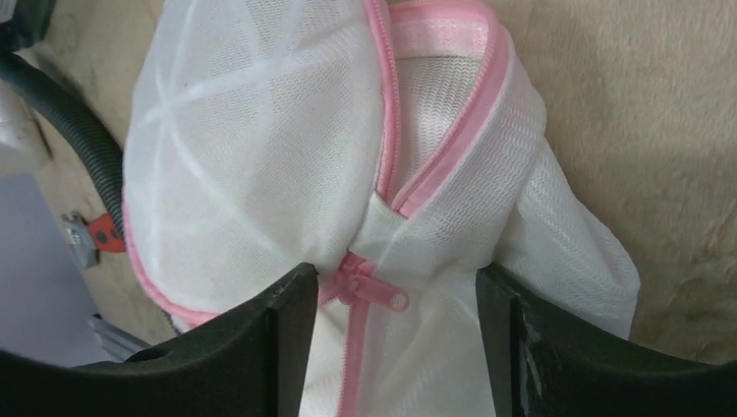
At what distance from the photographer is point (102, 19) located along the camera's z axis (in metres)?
0.28

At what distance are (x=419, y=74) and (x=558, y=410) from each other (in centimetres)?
9.0

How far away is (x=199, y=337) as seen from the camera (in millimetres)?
87

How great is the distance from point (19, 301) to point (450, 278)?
673 millimetres

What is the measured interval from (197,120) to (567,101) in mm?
111

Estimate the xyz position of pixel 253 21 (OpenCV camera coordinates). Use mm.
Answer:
(-32, -53, 130)

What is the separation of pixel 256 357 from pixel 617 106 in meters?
0.10

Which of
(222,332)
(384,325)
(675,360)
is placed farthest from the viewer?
(384,325)

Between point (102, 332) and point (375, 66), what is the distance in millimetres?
669

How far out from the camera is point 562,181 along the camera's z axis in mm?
109

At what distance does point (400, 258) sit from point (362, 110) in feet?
0.14

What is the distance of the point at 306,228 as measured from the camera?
13.8 cm

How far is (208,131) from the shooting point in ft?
0.47

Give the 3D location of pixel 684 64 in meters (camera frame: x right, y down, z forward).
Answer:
(0.069, -0.032, 0.093)

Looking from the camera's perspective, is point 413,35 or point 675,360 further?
point 413,35

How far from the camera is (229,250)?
0.15m

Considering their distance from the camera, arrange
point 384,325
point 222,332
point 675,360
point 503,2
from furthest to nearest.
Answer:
point 384,325 > point 503,2 > point 222,332 > point 675,360

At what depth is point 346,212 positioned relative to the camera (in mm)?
130

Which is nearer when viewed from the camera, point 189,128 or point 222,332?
point 222,332

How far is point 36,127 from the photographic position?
0.46 m

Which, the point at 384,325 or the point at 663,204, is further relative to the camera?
the point at 384,325

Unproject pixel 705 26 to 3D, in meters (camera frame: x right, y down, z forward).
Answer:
(0.071, -0.038, 0.088)

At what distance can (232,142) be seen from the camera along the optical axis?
14.0cm
